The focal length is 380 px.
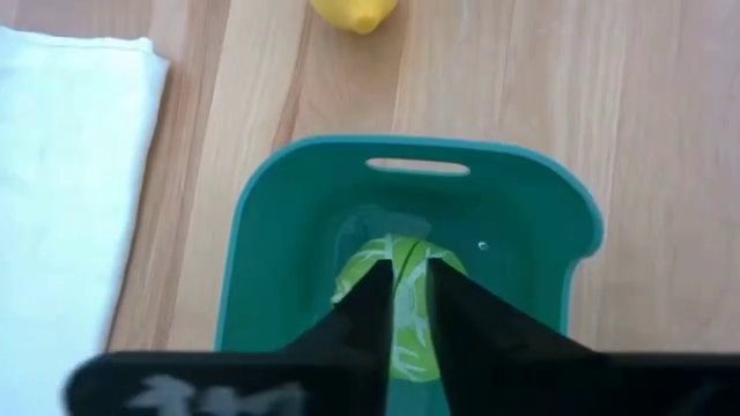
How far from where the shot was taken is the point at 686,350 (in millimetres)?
139

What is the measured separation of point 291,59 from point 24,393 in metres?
0.209

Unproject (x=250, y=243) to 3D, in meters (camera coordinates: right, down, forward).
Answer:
(-0.038, 0.010, 0.117)

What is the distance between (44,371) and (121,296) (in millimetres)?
50

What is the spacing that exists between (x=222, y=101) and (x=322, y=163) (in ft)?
0.320

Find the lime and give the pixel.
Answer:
[398,303]

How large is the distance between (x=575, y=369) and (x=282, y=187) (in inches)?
3.94

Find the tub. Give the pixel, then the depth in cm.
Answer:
[278,220], 12.7 cm

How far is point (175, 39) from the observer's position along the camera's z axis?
197mm

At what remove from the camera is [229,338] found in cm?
11.2

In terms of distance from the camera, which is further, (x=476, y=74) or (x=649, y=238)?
(x=476, y=74)

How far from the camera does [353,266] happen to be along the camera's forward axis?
0.125 m

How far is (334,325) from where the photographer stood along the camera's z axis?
0.065 m

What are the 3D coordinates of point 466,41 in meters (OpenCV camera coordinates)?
(0.043, -0.076, 0.168)

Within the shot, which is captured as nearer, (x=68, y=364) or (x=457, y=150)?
(x=457, y=150)

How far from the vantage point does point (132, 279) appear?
7.29 inches

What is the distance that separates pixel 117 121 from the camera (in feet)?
0.607

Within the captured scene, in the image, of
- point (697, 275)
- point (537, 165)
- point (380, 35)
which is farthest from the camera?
point (380, 35)

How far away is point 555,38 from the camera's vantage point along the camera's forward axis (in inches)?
6.32
